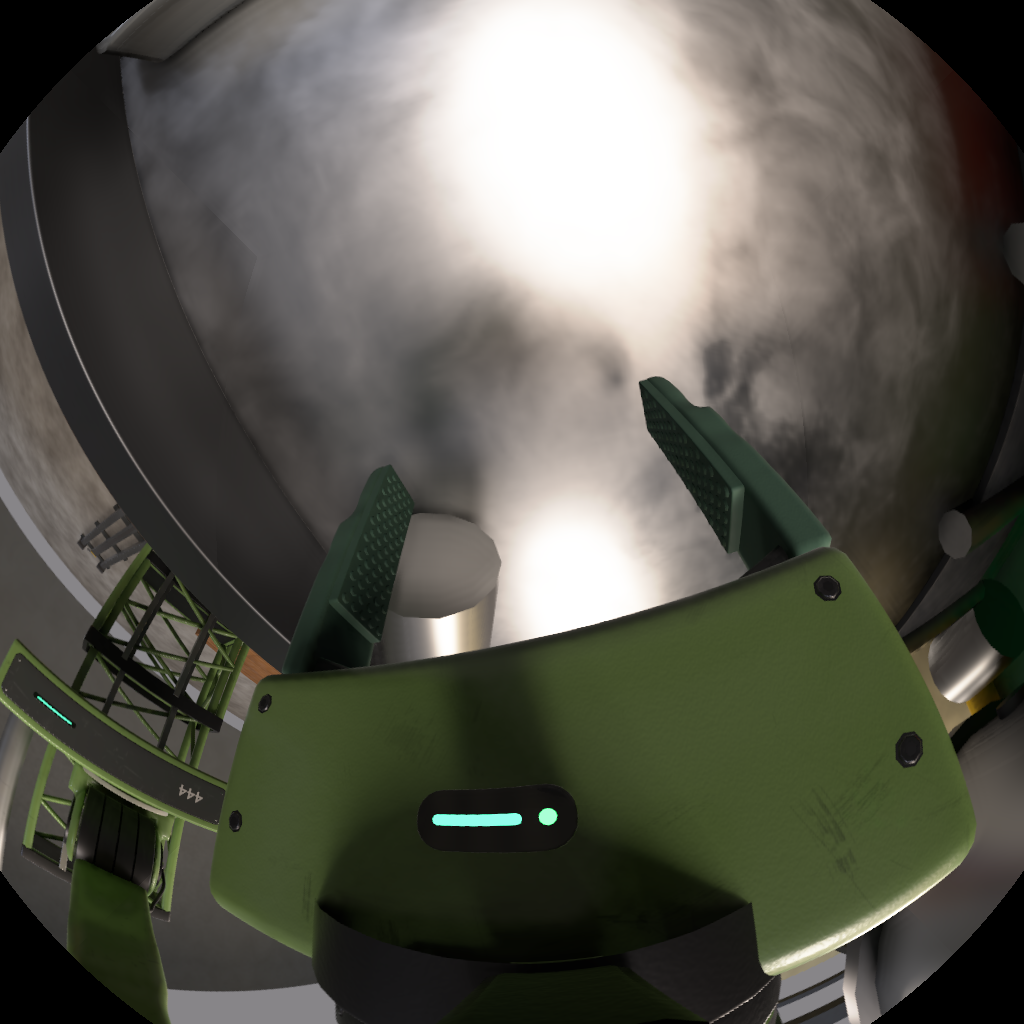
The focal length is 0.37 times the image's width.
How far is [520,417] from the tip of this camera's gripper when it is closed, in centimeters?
3.0

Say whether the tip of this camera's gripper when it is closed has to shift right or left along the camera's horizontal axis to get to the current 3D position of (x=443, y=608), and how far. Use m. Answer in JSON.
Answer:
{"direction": "left", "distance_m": 0.031}

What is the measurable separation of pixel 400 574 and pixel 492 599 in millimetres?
44

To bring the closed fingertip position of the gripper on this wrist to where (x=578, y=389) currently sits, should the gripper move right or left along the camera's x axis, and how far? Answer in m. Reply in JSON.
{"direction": "right", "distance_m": 0.027}

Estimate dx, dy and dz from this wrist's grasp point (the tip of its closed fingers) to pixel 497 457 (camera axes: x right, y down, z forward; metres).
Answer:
(-0.009, 0.000, 0.038)

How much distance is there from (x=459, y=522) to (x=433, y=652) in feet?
0.227

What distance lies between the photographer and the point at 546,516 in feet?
0.674

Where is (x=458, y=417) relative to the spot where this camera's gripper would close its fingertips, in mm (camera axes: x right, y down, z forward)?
(-27, -17, 24)

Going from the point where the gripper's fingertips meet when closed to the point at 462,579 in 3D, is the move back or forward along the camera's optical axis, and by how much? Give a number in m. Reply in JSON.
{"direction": "forward", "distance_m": 0.024}

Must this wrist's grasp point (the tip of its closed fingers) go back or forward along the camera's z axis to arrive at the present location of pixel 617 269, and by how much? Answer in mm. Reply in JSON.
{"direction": "back", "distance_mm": 18}

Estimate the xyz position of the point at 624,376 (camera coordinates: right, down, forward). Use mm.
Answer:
(50, -61, 156)

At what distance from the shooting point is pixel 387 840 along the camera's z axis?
32mm

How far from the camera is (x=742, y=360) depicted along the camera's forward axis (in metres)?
0.148

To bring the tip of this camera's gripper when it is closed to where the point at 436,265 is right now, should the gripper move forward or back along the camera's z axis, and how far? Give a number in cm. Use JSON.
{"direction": "back", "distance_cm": 1.9}

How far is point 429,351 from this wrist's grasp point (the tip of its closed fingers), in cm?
5.6

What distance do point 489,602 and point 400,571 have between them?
0.143 feet

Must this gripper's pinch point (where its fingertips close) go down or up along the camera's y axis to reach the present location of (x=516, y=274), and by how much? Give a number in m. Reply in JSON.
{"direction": "up", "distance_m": 0.067}

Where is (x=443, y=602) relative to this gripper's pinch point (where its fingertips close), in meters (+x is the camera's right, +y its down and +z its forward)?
(-0.032, 0.065, 0.013)

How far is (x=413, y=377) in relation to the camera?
155 millimetres

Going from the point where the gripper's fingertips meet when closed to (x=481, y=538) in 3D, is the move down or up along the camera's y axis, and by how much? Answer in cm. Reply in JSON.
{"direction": "down", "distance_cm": 4.0}
